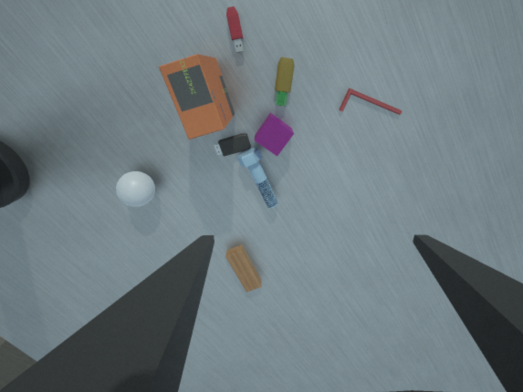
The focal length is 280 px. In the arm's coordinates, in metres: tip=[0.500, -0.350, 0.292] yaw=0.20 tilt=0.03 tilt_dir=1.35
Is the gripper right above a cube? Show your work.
Cube: at (274, 134)
Where the gripper would land: (285, 136)
Error right in the image ≈ -0.013 m
Error up in the image ≈ 0.003 m
Image right, in the arm's axes = (cos(yaw), sin(yaw)) = (cos(0.20), sin(0.20)) = (0.980, 0.199)
Image up, in the arm's axes = (-sin(yaw), cos(yaw)) = (-0.199, 0.980)
Move = error right * image right + error up * image up = -0.013 * (0.980, 0.199) + 0.003 * (-0.199, 0.980) = (-0.013, 0.000) m
New position = tip + move = (0.500, -0.350) + (-0.013, 0.000) = (0.487, -0.350) m
Distance to move = sqrt((-0.013)^2 + 0.000^2) = 0.013 m
Lined up (within 0.02 m)? 0.013 < 0.02, so yes
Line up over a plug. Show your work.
Plug: at (284, 79)
Where the gripper would land: (285, 136)
Error right in the image ≈ -0.003 m
Error up in the image ≈ 0.058 m
Image right, in the arm's axes = (cos(yaw), sin(yaw)) = (cos(0.20), sin(0.20)) = (0.980, 0.199)
Image up, in the arm's axes = (-sin(yaw), cos(yaw)) = (-0.199, 0.980)
Move = error right * image right + error up * image up = -0.003 * (0.980, 0.199) + 0.058 * (-0.199, 0.980) = (-0.014, 0.056) m
New position = tip + move = (0.500, -0.350) + (-0.014, 0.056) = (0.486, -0.294) m
Distance to move = sqrt((-0.014)^2 + 0.056^2) = 0.058 m
Lined up before moving (within 0.02 m)? 0.058 >= 0.02, so no
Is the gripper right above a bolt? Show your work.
Bolt: at (258, 175)
Where the gripper would land: (285, 136)
Error right in the image ≈ -0.032 m
Error up in the image ≈ -0.050 m
Image right, in the arm's axes = (cos(yaw), sin(yaw)) = (cos(0.20), sin(0.20)) = (0.980, 0.199)
Image up, in the arm's axes = (-sin(yaw), cos(yaw)) = (-0.199, 0.980)
Move = error right * image right + error up * image up = -0.032 * (0.980, 0.199) + (-0.050) * (-0.199, 0.980) = (-0.021, -0.055) m
New position = tip + move = (0.500, -0.350) + (-0.021, -0.055) = (0.479, -0.405) m
Distance to move = sqrt((-0.021)^2 + (-0.055)^2) = 0.059 m
Lined up (within 0.02 m)? 0.059 >= 0.02, so no
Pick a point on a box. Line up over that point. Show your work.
Box: at (198, 94)
Where the gripper would land: (285, 136)
Error right in the image ≈ -0.078 m
Error up in the image ≈ 0.048 m
Image right, in the arm's axes = (cos(yaw), sin(yaw)) = (cos(0.20), sin(0.20)) = (0.980, 0.199)
Image up, in the arm's axes = (-sin(yaw), cos(yaw)) = (-0.199, 0.980)
Move = error right * image right + error up * image up = -0.078 * (0.980, 0.199) + 0.048 * (-0.199, 0.980) = (-0.086, 0.032) m
New position = tip + move = (0.500, -0.350) + (-0.086, 0.032) = (0.414, -0.318) m
Distance to move = sqrt((-0.086)^2 + 0.032^2) = 0.092 m
Lined up before moving (within 0.02 m)? 0.092 >= 0.02, so no
